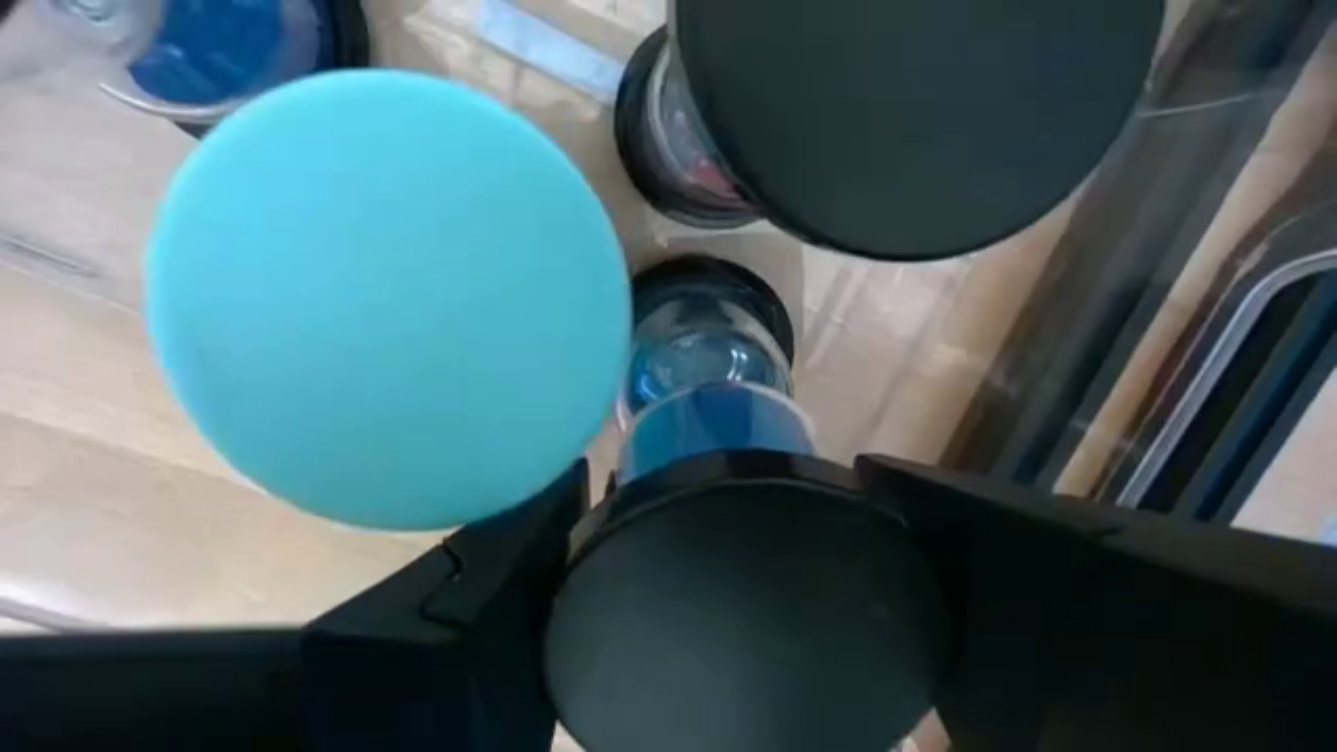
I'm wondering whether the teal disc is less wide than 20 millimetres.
Nope.

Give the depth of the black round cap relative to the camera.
Around 70 millimetres.

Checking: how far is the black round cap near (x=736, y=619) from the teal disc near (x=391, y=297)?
The distance is about 46 millimetres.

